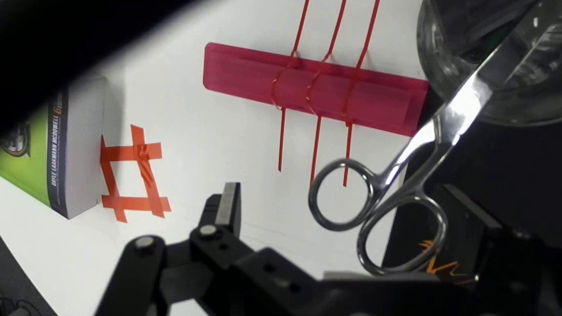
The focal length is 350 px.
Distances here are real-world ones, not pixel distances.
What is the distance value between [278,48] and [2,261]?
8.701 ft

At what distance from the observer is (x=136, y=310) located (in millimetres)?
79

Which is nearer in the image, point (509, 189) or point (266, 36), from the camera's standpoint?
point (509, 189)

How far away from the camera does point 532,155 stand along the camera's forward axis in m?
0.249

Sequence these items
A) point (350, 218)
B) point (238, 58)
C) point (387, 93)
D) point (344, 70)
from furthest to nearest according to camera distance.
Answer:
point (350, 218) → point (238, 58) → point (344, 70) → point (387, 93)

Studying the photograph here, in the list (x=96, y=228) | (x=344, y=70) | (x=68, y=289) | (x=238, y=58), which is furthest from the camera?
(x=68, y=289)

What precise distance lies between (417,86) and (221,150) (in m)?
0.190

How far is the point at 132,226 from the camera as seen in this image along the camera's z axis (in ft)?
1.441

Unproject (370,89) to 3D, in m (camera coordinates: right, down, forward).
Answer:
(0.066, -0.051, 0.261)

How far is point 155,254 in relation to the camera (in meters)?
0.102

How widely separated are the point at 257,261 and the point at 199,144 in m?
0.280

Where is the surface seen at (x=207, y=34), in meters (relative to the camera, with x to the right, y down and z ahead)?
(-0.068, -0.114, 0.316)

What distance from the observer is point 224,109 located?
335mm

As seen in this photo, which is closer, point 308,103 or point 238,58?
point 308,103

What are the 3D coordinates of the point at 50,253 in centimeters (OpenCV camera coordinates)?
(-36.4, 15.0, 53.4)

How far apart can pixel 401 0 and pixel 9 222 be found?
65.0 cm

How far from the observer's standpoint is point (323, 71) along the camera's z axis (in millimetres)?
281

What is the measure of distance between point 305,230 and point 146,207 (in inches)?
8.02

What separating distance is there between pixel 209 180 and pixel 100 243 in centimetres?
22.6

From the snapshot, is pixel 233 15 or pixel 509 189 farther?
pixel 233 15

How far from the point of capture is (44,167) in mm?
394

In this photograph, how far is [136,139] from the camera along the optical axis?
0.390 m

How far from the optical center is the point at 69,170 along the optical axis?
0.389 meters
